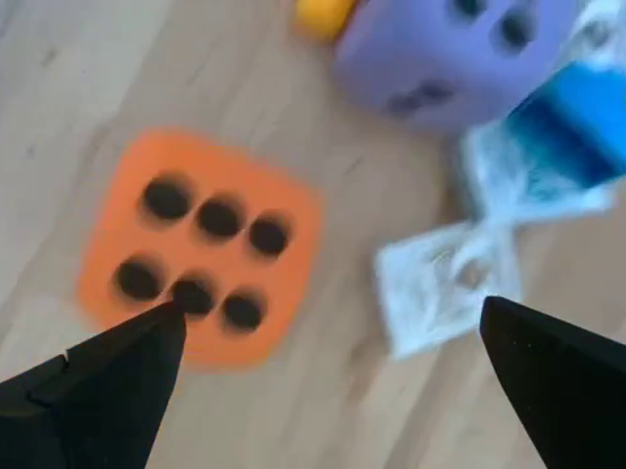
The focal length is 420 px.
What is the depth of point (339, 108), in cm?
23.8
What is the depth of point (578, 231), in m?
0.29
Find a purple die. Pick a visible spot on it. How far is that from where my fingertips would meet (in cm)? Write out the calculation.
Where the fingertips would meet: at (330, 312), depth ≈ 11.0 cm
Purple die: at (442, 60), depth ≈ 17.2 cm
Forward = object depth - fingertip depth = 17.2 - 11.0 = 6.2 cm
Right of the fingertips ≈ 5.2 cm
Down from the fingertips ≈ -9.2 cm
Total distance = sqrt(forward^2 + right^2 + down^2) = sqrt(6.2^2 + 5.2^2 + (-9.2)^2) = 12.3 cm
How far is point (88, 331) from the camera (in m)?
0.21
